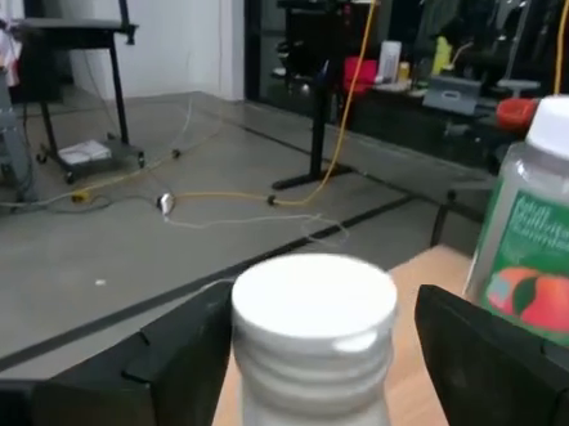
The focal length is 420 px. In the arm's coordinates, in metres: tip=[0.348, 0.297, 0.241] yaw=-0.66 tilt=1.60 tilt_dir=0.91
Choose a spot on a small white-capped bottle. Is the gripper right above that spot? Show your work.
Small white-capped bottle: pixel (312, 333)
Going straight down, the gripper lands at: (327, 305)
Error right in the picture ≈ -0.006 m
Error up in the picture ≈ -0.023 m
Picture right, in the arm's axes = (cos(yaw), sin(yaw)) = (cos(-0.66), sin(-0.66)) = (0.790, -0.613)
Picture up, in the arm's axes = (-sin(yaw), cos(yaw)) = (0.613, 0.790)
Move = error right · picture right + error up · picture up = -0.006 · (0.790, -0.613) + (-0.023) · (0.613, 0.790) = (-0.019, -0.014) m
Goal = tip + move = (0.348, 0.297) + (-0.019, -0.014) = (0.329, 0.283) m
Distance to move = √((-0.019)² + (-0.014)²) = 0.024 m
Lined up (within 0.02 m)? 0.024 ≥ 0.02, so no
